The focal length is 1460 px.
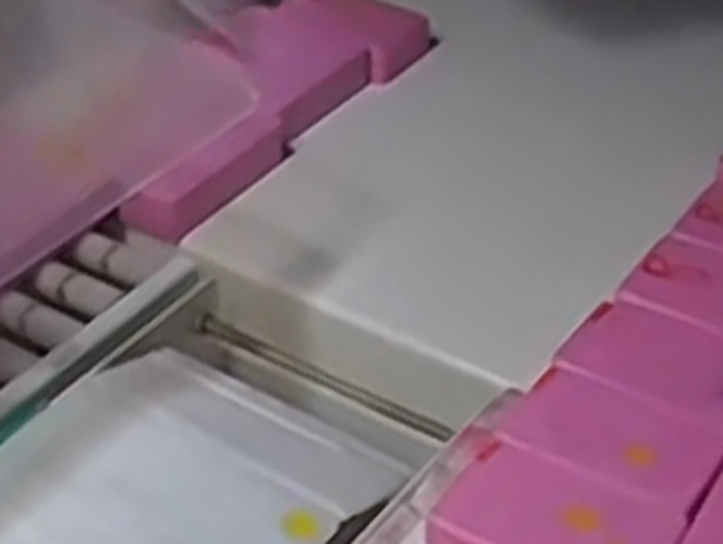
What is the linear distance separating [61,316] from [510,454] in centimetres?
19.0

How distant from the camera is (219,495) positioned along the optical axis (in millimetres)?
467

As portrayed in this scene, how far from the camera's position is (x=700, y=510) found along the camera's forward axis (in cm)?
45.5

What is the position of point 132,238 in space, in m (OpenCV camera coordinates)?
(-0.096, -0.014, 0.610)

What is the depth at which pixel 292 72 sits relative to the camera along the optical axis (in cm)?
69.5

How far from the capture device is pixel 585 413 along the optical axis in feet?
1.621

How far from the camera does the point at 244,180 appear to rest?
62.4cm

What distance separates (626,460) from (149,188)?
23.5 cm

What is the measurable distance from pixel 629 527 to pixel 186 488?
140 mm

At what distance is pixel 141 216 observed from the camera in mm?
603

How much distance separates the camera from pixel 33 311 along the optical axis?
0.560 m

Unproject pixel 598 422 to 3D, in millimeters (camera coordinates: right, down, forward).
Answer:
(79, 50, 491)

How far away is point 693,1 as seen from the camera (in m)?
0.831

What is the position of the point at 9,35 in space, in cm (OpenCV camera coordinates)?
(-15.3, -10.2, 63.9)

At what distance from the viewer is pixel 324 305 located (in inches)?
22.68

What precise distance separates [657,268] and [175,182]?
19.7 cm

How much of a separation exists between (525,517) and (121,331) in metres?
0.180
